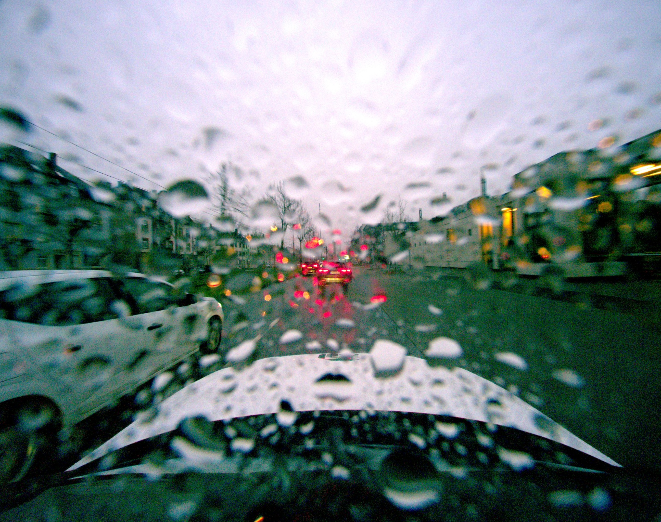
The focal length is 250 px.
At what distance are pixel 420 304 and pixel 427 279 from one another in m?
7.85

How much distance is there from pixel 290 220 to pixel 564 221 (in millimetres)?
19549

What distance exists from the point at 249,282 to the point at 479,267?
62.8ft

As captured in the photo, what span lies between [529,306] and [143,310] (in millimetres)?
8166

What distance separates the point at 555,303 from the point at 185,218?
31364 millimetres

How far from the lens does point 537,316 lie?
5493mm

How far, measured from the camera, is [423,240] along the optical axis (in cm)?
3577

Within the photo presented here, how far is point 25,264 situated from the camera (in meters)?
1.90

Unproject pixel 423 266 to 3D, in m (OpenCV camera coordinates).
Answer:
(11.05, 0.90, 30.76)

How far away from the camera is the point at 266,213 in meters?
24.3

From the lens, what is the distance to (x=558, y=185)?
10948mm

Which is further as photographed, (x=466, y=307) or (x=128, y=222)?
(x=128, y=222)

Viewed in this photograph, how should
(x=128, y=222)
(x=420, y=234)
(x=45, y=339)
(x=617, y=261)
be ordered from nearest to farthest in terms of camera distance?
(x=45, y=339) → (x=617, y=261) → (x=420, y=234) → (x=128, y=222)

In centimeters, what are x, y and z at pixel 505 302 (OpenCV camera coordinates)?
(497, 124, 719)

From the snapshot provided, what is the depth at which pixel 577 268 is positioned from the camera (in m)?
10.6

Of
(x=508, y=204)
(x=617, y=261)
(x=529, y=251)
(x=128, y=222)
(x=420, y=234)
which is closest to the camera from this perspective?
(x=617, y=261)

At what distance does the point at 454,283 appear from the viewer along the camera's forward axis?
488 inches

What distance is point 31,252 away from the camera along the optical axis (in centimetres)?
189

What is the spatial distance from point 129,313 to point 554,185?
599 inches

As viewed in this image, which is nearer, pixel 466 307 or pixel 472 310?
pixel 472 310

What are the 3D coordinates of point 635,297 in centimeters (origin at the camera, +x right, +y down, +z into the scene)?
(805, 101, 663)

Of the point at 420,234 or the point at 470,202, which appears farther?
the point at 420,234

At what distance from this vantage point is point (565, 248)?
10.7m
